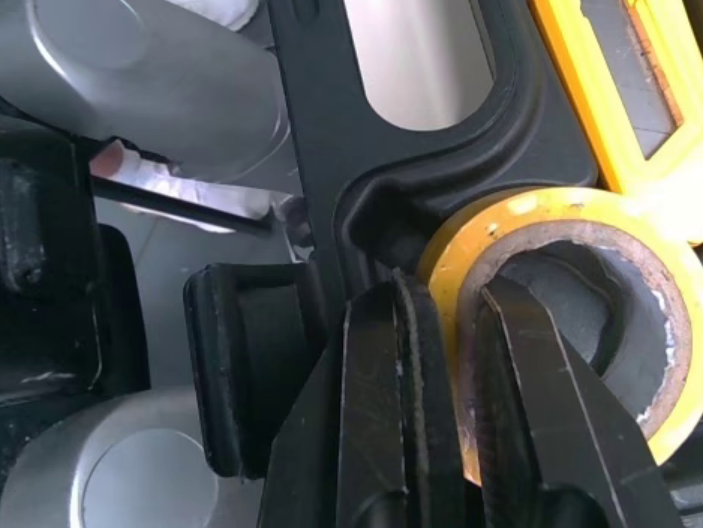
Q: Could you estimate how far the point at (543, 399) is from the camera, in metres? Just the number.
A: 0.065
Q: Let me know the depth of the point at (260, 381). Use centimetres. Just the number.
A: 9.6
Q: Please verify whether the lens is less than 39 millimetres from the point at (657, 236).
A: No
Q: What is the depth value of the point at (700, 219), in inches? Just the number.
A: 4.0
